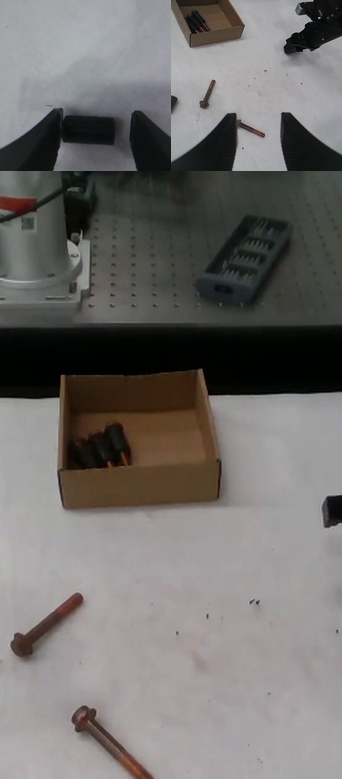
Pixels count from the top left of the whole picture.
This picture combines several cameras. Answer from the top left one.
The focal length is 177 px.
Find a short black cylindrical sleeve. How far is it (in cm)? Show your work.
Pixel: (88, 130)
Edges: (62, 128), (115, 131)
Apparent span = sqrt((115 - 62)^2 + (131 - 128)^2) = 53 px
Real span ≈ 3.3 cm
Depth = focal length * real span / apparent span = 177 * 3.3 / 53 = 11.0 cm
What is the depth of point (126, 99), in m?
0.12
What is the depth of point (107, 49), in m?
0.12
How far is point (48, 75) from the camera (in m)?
0.12
